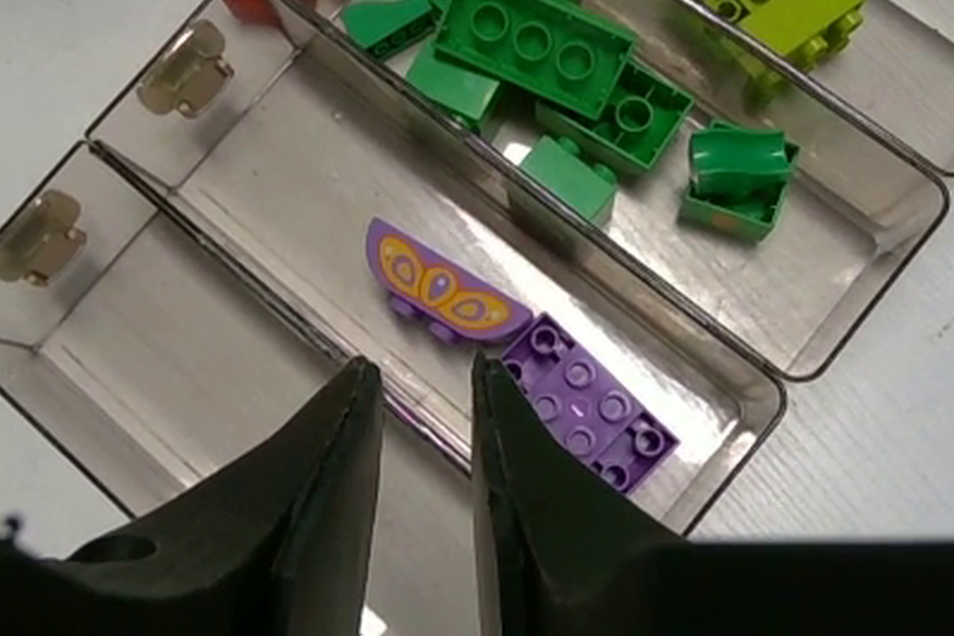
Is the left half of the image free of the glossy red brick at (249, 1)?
no
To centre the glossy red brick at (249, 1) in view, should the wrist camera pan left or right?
left
